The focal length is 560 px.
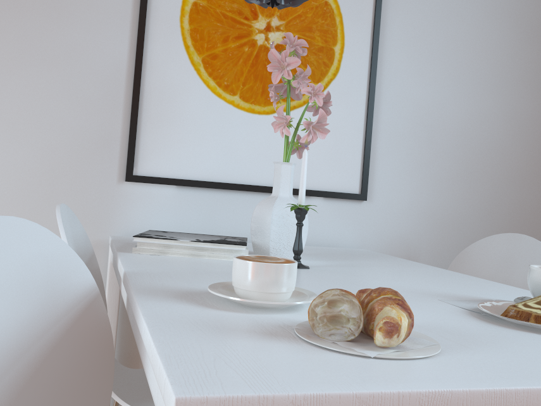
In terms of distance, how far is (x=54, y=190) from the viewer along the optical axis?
161 cm

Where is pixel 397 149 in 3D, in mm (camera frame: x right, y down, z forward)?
(440, -185, 1955)

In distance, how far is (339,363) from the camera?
56cm

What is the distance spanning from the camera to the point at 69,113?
5.28 feet

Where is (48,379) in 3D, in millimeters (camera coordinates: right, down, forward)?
(-316, 251, 798)

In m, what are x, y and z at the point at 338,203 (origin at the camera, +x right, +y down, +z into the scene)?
(0.23, 0.00, 1.89)

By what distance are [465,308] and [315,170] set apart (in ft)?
3.23

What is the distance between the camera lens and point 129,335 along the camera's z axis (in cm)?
169

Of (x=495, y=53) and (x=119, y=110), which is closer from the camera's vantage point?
(x=119, y=110)

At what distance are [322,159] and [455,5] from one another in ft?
2.50

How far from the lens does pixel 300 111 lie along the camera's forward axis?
183 centimetres

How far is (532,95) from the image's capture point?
212cm

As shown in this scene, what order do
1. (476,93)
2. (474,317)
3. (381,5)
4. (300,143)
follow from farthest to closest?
1. (476,93)
2. (381,5)
3. (300,143)
4. (474,317)

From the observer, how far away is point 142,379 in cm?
141

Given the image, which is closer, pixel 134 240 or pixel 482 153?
pixel 134 240

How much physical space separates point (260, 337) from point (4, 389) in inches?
13.3

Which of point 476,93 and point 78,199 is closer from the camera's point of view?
point 78,199

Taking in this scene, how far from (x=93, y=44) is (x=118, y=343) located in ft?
2.93

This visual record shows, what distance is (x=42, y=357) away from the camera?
797 mm

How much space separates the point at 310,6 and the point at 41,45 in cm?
85

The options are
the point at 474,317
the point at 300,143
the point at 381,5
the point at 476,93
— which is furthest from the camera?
the point at 476,93

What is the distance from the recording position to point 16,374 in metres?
0.73

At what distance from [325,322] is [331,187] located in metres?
1.26
